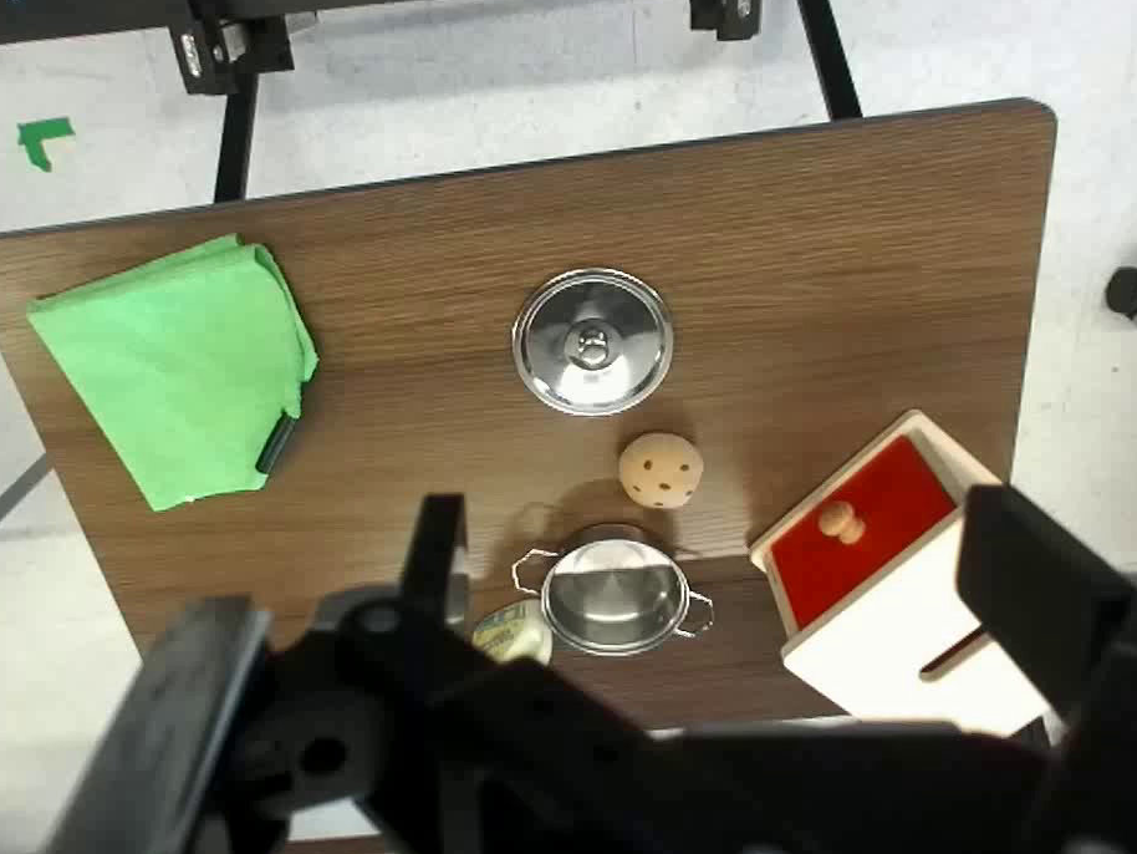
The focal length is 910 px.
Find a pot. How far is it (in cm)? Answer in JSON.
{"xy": [617, 595], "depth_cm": 66.2}
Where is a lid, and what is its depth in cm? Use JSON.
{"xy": [595, 341], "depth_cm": 55.4}
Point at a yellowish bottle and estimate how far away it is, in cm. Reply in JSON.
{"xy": [518, 634], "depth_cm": 65.6}
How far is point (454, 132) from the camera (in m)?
1.181
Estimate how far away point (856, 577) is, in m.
0.550
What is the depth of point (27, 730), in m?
1.777
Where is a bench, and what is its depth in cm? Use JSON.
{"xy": [826, 223], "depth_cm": 51.9}
